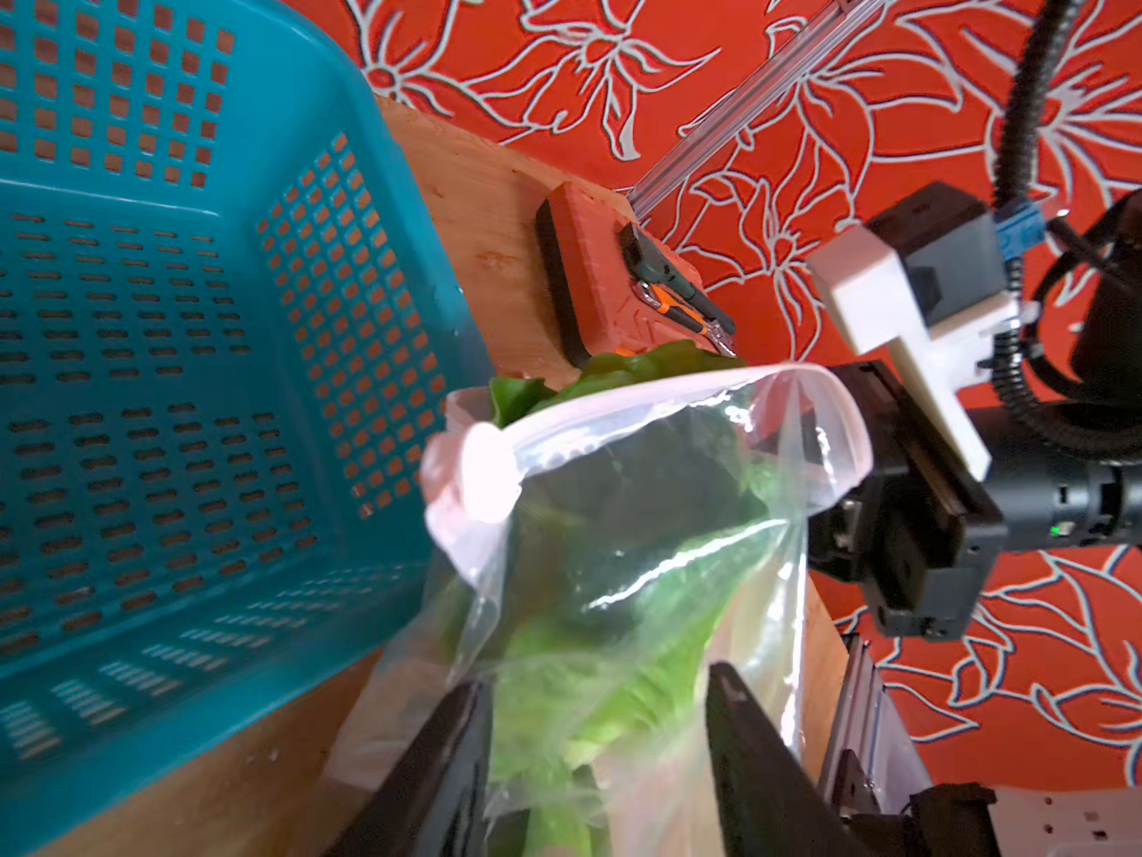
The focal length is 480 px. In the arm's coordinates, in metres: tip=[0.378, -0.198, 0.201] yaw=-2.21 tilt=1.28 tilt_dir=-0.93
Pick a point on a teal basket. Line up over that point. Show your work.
Teal basket: pixel (191, 337)
Spot straight below the gripper: (284, 767)
Offset right in the image ≈ -0.106 m
Offset up in the image ≈ 0.154 m
Image right, in the arm's axes = (cos(yaw), sin(yaw)) = (cos(-2.21), sin(-2.21)) = (-0.597, -0.803)
Image up, in the arm's axes = (-sin(yaw), cos(yaw)) = (0.803, -0.597)
Move = offset right * image right + offset up * image up = -0.106 * (-0.597, -0.803) + 0.154 * (0.803, -0.597) = (0.187, -0.007) m
New position = tip + move = (0.378, -0.198) + (0.187, -0.007) = (0.565, -0.205) m
Length of the move = sqrt(0.187^2 + (-0.007)^2) = 0.187 m
Lined up before moving (within 0.02 m)? 0.187 >= 0.02, so no
